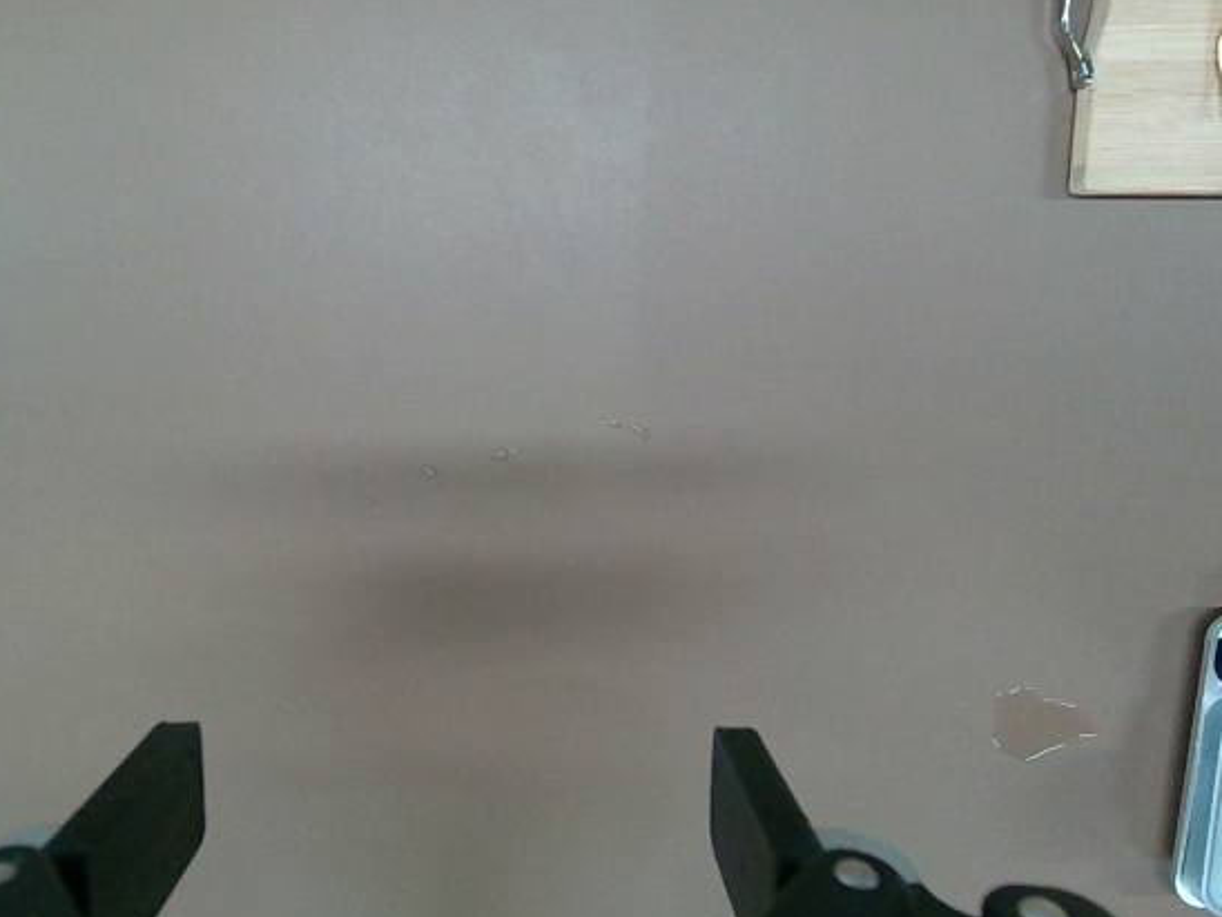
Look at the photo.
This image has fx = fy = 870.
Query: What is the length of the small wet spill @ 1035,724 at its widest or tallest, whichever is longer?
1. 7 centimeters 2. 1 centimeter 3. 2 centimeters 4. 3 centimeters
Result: 1
